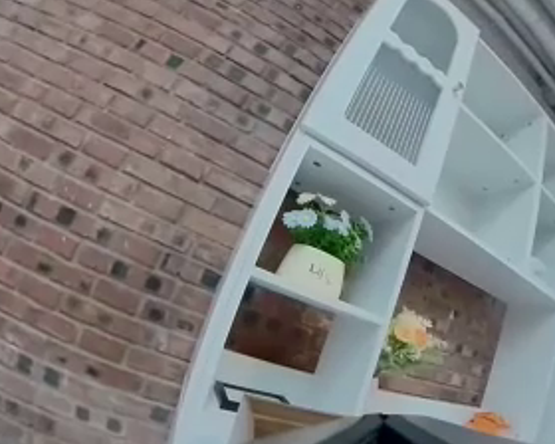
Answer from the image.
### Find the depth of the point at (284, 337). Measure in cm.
76.9 cm.

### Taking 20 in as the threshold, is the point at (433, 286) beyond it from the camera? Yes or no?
Yes

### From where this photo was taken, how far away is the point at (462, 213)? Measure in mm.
Around 899 mm.

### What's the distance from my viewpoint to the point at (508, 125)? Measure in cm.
Depth: 91.1 cm.

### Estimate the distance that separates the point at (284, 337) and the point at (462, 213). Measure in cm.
I get 72.4 cm.

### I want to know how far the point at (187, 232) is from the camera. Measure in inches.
Looks like 30.3 in.

